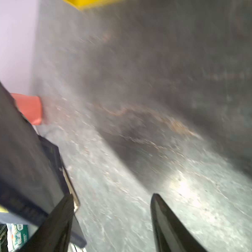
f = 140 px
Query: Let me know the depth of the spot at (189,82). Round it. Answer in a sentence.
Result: In camera coordinates, the spot at (189,82) has a depth of 0.14 metres.
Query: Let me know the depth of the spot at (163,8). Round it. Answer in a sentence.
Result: In camera coordinates, the spot at (163,8) has a depth of 0.15 metres.
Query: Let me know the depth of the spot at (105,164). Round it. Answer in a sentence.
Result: In camera coordinates, the spot at (105,164) has a depth of 0.23 metres.
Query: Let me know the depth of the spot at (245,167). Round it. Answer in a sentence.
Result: In camera coordinates, the spot at (245,167) has a depth of 0.12 metres.
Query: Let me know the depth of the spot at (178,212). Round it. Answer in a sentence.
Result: In camera coordinates, the spot at (178,212) has a depth of 0.15 metres.
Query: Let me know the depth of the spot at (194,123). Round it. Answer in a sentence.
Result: In camera coordinates, the spot at (194,123) has a depth of 0.14 metres.
